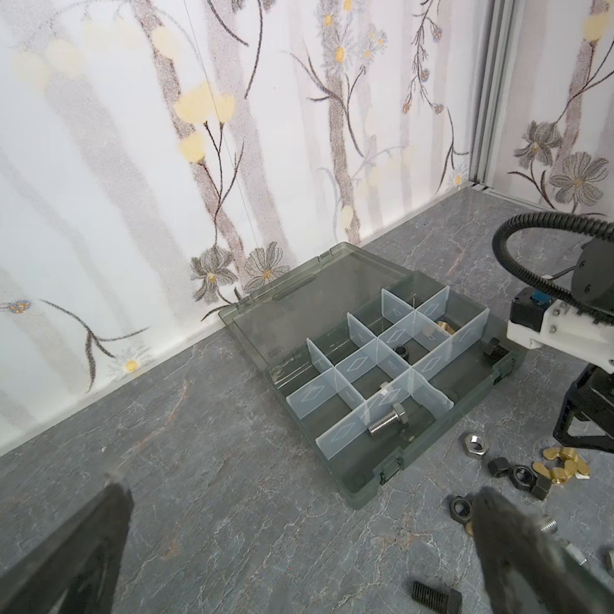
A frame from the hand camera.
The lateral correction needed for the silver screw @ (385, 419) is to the right.
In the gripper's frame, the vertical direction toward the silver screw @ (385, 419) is down.
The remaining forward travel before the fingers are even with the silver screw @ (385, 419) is 254 mm.
